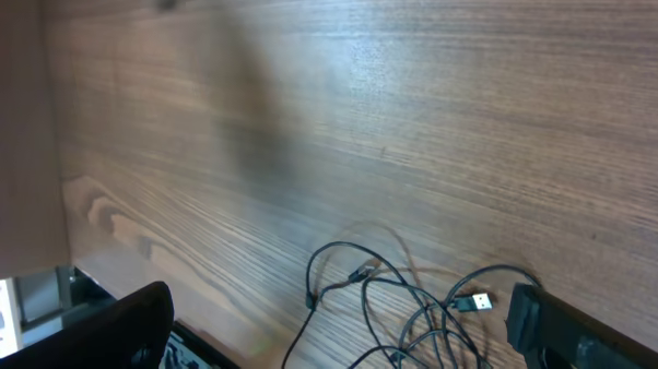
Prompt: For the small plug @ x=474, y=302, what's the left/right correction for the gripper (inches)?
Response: 4 inches to the right

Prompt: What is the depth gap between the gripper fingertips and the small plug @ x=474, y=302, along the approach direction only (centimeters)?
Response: 15 centimeters

